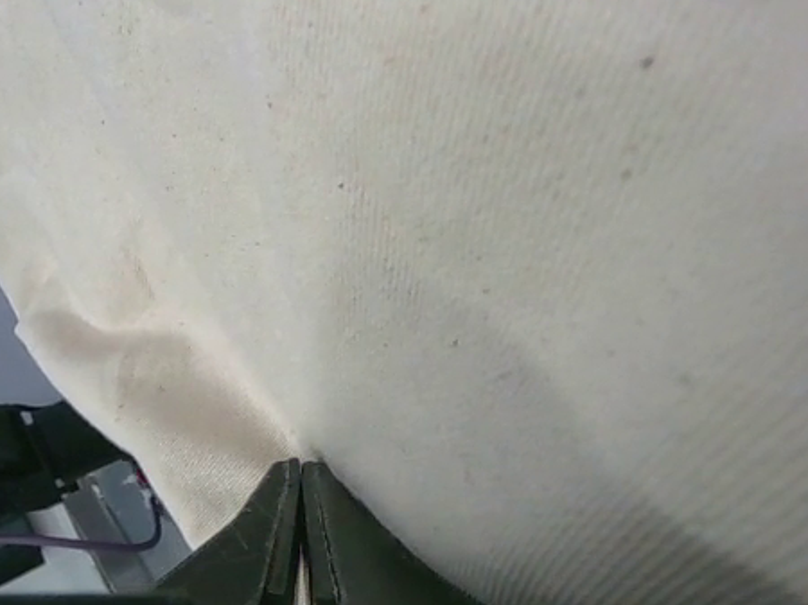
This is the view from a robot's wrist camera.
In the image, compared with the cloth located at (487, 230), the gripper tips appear lower.
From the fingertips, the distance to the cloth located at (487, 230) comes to 3.3 in.
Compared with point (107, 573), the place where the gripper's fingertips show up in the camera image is higher.
